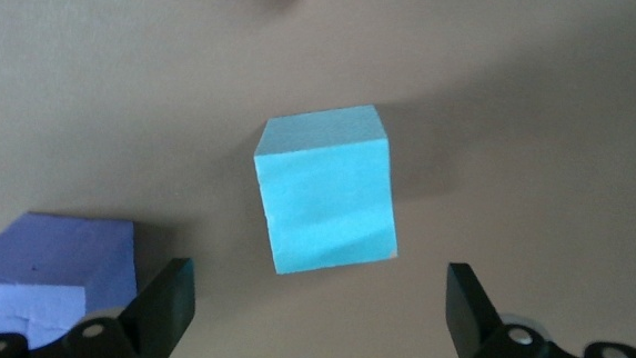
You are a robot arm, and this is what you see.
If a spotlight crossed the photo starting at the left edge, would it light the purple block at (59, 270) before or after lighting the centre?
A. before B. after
A
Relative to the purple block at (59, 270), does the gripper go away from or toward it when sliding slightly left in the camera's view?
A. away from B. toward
B
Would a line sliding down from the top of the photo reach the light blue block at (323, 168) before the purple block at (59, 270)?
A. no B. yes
B
